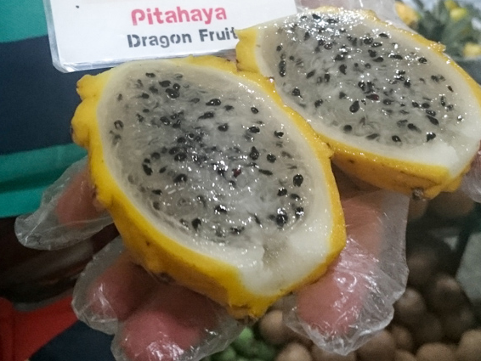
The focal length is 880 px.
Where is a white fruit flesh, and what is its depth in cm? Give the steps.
Location: (221, 174)
Edges: (114, 76), (323, 262)
Span in the image = sqrt((323 - 114)**2 + (262 - 76)**2) = 280 px
True span ~ 9.9 cm
Depth = focal length * true span / span in the image = 880 * 9.9 / 280 = 31.1 cm
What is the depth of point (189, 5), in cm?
37.9
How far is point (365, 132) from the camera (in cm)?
33.2
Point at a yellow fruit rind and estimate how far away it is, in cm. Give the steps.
Location: (166, 247)
Edges: (75, 117), (294, 288)
Span in the image = sqrt((294 - 75)**2 + (288 - 117)**2) = 278 px
True span ~ 9.1 cm
Depth = focal length * true span / span in the image = 880 * 9.1 / 278 = 28.8 cm
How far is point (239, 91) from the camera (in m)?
0.338
